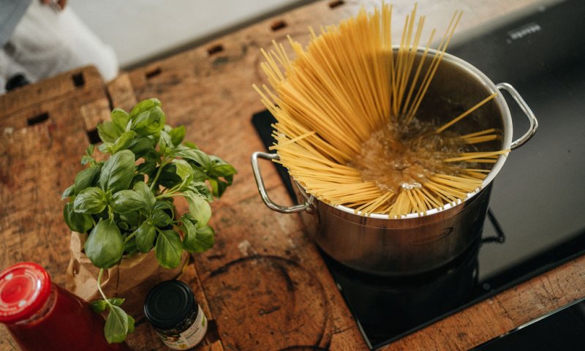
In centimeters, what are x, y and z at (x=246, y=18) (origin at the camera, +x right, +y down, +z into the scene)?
(-16, -56, 173)

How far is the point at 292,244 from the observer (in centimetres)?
77

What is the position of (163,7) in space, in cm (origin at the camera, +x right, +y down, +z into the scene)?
(-49, -63, 183)

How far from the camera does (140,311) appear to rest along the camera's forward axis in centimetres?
72

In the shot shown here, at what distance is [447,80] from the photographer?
2.38 ft

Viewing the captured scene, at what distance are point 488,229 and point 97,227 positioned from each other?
21.7 inches

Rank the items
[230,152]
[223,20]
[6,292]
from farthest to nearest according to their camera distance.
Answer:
1. [223,20]
2. [230,152]
3. [6,292]

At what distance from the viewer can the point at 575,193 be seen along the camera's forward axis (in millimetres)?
744

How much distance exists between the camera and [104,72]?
151cm

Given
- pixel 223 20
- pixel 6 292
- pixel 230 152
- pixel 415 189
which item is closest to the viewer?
pixel 6 292

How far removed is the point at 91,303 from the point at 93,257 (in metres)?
0.12

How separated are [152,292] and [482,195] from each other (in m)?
0.43

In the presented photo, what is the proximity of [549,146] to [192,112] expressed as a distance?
25.5 inches

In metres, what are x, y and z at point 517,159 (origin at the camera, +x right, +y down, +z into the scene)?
(0.37, -0.03, 0.79)

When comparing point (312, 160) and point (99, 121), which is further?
point (99, 121)

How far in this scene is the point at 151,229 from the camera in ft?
1.83

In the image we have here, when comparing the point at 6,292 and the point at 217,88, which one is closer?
the point at 6,292

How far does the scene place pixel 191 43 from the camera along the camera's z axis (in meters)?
1.75

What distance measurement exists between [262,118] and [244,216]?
21 cm

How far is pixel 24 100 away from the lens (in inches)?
39.5

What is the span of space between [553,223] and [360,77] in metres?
0.36

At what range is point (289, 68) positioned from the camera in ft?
2.26

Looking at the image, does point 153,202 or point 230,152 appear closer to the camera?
point 153,202
